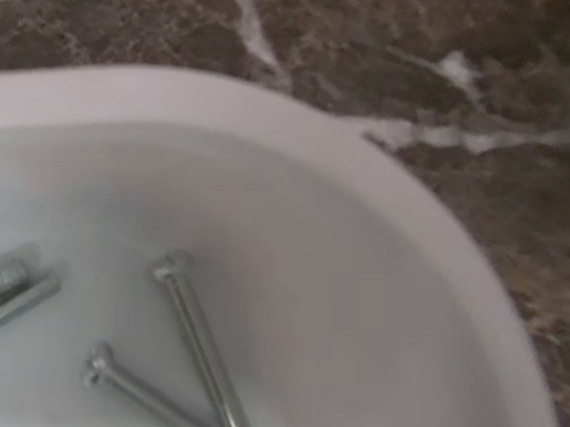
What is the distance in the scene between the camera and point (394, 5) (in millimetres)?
146

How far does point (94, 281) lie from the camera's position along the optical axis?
125 mm

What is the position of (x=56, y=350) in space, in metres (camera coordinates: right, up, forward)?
(-0.049, -0.028, 0.122)

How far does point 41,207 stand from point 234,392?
0.057 metres

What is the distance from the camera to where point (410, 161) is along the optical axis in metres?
0.149

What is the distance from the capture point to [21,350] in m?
0.119

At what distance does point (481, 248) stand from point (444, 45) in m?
0.043

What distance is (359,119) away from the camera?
0.474 ft

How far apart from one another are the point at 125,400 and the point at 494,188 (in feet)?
0.307

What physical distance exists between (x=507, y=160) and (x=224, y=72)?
2.61 inches

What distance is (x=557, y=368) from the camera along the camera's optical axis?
0.540 feet

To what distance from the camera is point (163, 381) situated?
0.431 feet

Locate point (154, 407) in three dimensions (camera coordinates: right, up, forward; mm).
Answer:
(-29, -40, 131)

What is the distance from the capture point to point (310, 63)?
0.140 metres

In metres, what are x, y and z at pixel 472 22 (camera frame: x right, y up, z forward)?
(0.039, 0.041, 0.152)

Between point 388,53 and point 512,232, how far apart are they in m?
0.047

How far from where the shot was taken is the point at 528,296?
0.161 m
